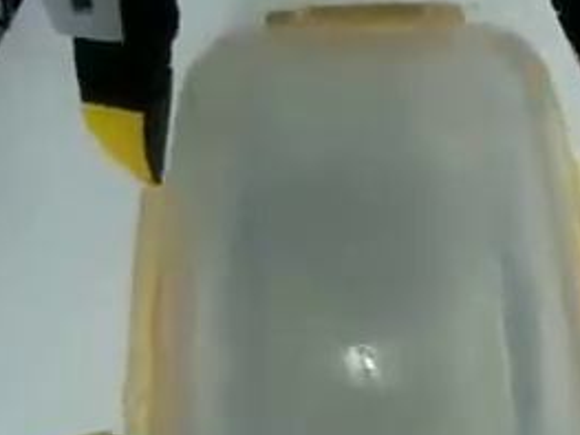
Give the depth of the spot at pixel column 80, row 142 relative to the camera. Give it in cm. Leave out the unit.
22.5
Tell me which of the spot at pixel column 263, row 407 and the spot at pixel column 7, row 155 is more distant from the lens.
spot at pixel column 7, row 155
What distance is the spot at pixel column 237, row 279 from the camera at in cm? Leave out the unit.
17.2
distance camera the spot at pixel column 14, row 160
Give it in cm. Leave out the unit.
23.1
What's the distance from my viewpoint to the spot at pixel column 14, row 224 in cm? Leave out the unit.
21.4
Find the distance between the spot at pixel column 175, row 405 and the camera. Give it in cm. Leave out the unit.
15.8
